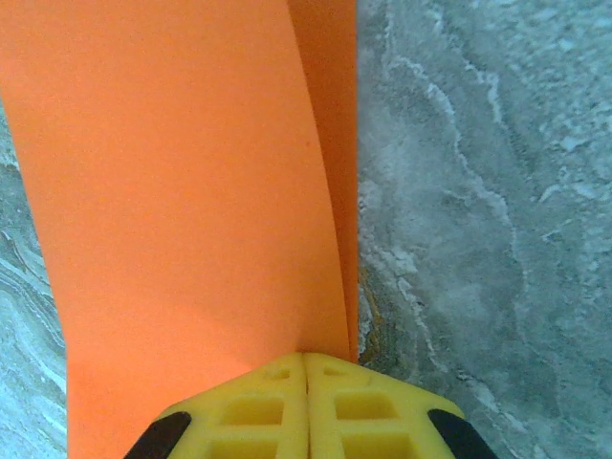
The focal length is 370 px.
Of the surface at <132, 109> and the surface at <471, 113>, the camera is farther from the surface at <132, 109>.
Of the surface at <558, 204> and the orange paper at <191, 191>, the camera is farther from the orange paper at <191, 191>.
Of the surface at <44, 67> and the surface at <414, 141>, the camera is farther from the surface at <44, 67>.
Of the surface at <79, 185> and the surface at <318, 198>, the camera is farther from the surface at <79, 185>.
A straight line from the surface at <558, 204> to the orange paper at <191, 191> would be 7.3 cm long.
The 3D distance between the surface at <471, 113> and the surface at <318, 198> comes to 3.2 cm.
